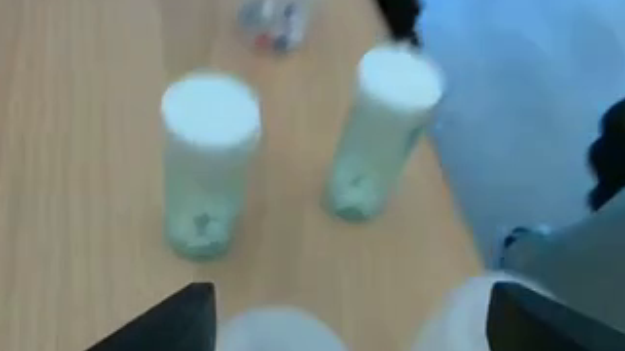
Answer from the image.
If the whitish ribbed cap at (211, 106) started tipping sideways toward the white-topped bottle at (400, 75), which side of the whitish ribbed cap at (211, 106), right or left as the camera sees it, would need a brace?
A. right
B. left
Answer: A.
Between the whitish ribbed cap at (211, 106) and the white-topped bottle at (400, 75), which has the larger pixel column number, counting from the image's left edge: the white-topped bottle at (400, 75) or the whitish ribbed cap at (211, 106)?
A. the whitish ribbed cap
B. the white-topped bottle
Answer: B.
